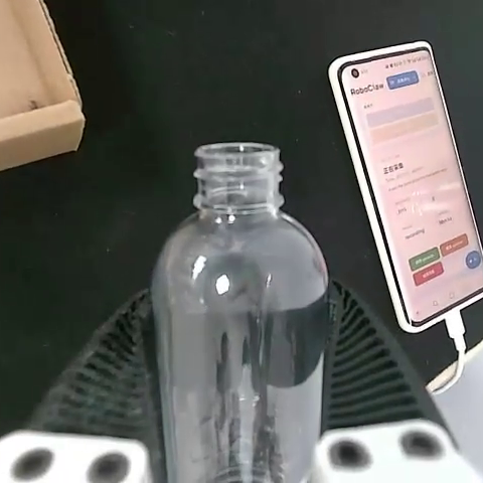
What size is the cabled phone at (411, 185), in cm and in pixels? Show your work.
Actual span: about 16.1 cm
Opposite edges: (376, 49), (446, 315)
Span in the image = sqrt((446 - 376)^2 + (315 - 49)^2) = 275 px
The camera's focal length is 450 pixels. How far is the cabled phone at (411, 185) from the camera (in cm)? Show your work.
Depth = focal length * actual span / span in the image = 450 * 16.1 / 275 = 26.3 cm
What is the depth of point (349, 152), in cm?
25.8
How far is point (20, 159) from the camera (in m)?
0.18
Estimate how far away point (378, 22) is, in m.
0.27
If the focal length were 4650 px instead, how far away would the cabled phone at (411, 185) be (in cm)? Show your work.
Depth = focal length * actual span / span in the image = 4650 * 16.1 / 275 = 272.2 cm
